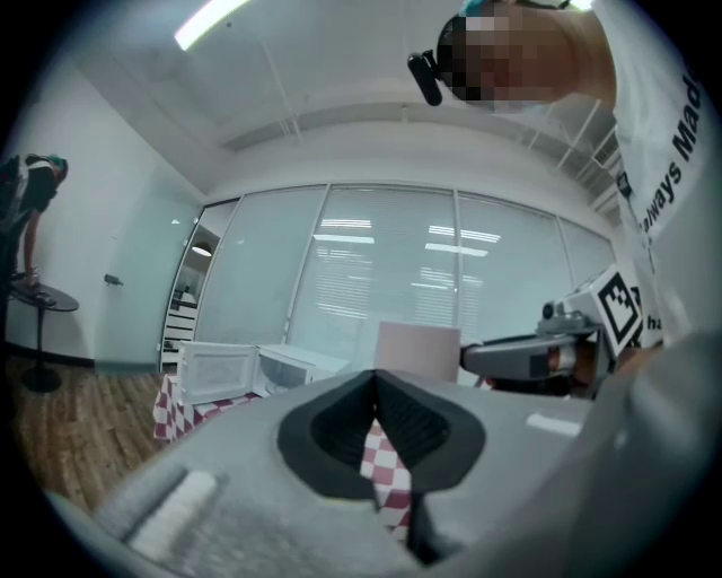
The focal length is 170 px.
> The spot at pixel x=486, y=324 — depth?
roughly 0.94 meters
> I'm trying to tell which is farther from the camera, the spot at pixel x=413, y=217 or the spot at pixel x=402, y=138.
the spot at pixel x=402, y=138
> How far is the spot at pixel x=486, y=158 away from the spot at pixel x=463, y=271?
roughly 1.42 meters
> whats closer to the camera the spot at pixel x=399, y=246 or the spot at pixel x=258, y=196
the spot at pixel x=399, y=246
> How much distance lies between the spot at pixel x=413, y=217 and the spot at pixel x=399, y=246, point to point?
roughly 0.29 meters
> Out of the spot at pixel x=463, y=271 and the spot at pixel x=486, y=158, which is closer in?
the spot at pixel x=463, y=271
